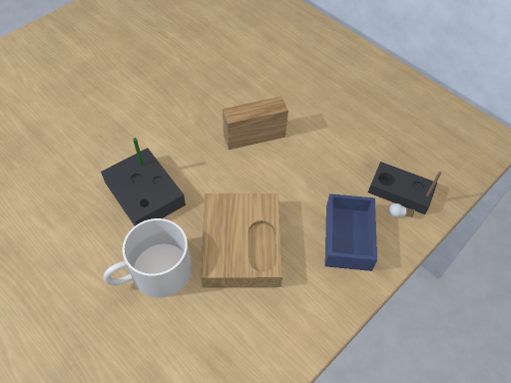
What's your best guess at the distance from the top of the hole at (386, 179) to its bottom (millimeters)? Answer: 20mm
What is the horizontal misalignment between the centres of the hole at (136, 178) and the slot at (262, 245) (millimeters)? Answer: 240mm
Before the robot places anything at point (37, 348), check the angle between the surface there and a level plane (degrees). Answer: 0 degrees
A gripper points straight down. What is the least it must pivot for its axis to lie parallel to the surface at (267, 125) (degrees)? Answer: 0 degrees
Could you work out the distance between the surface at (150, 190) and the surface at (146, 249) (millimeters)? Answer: 98mm
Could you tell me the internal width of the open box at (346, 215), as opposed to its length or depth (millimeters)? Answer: 62mm
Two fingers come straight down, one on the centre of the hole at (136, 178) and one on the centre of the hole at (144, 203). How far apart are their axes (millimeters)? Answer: 52mm
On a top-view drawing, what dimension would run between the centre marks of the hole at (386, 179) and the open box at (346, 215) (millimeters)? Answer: 122mm
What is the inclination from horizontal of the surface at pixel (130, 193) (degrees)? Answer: 0 degrees
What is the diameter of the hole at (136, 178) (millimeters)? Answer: 21mm
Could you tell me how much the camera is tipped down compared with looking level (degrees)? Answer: 56 degrees
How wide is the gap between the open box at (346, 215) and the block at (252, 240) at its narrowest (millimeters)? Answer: 70mm
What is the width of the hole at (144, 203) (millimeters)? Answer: 15mm
